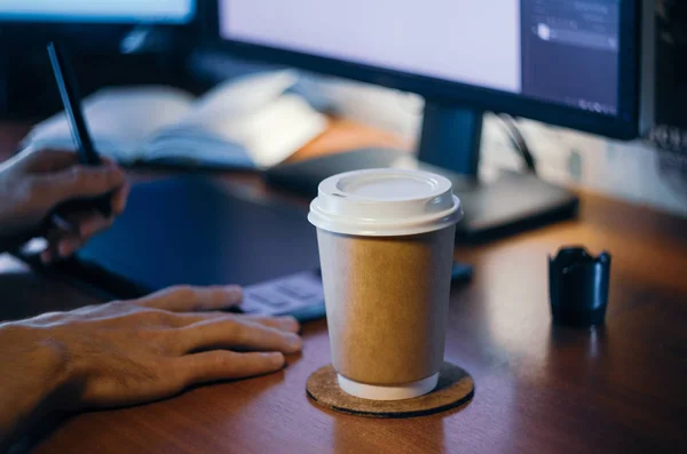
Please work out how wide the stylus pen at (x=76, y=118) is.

1.1 centimetres

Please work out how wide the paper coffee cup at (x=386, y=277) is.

7.4 centimetres

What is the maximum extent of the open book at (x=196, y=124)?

27.7 centimetres

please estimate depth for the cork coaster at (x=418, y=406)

89.7 centimetres

